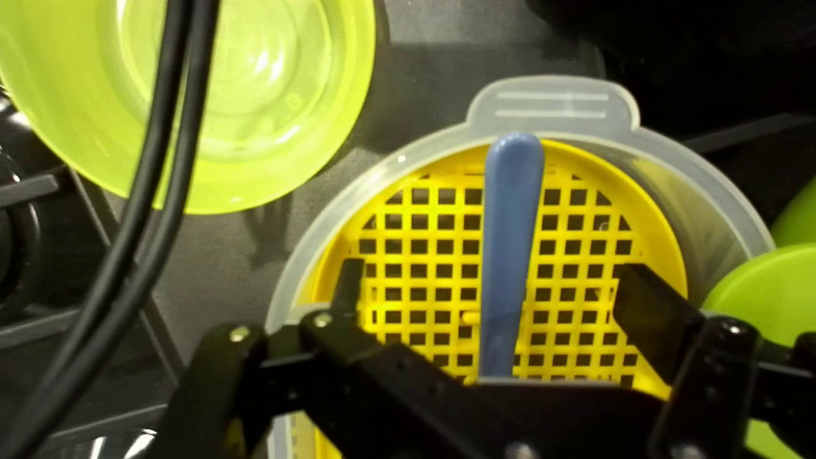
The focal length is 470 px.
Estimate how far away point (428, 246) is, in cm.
19.8
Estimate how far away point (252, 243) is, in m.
0.222
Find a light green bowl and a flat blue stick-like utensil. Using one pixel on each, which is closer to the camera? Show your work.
Light green bowl: pixel (274, 172), depth ≈ 18.3 cm
Flat blue stick-like utensil: pixel (513, 224), depth ≈ 15.0 cm
Comparison: 15.0 < 18.3
Answer: flat blue stick-like utensil
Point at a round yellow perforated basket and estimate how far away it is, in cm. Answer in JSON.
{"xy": [421, 255], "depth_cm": 20.0}
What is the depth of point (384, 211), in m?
0.193
